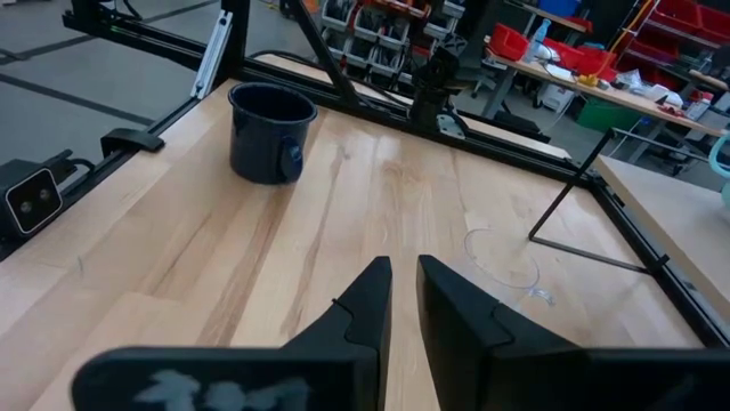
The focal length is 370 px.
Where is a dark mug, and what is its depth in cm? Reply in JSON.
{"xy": [257, 103], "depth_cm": 45.1}
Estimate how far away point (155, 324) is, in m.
0.276
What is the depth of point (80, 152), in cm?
155.0
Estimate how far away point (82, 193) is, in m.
0.350
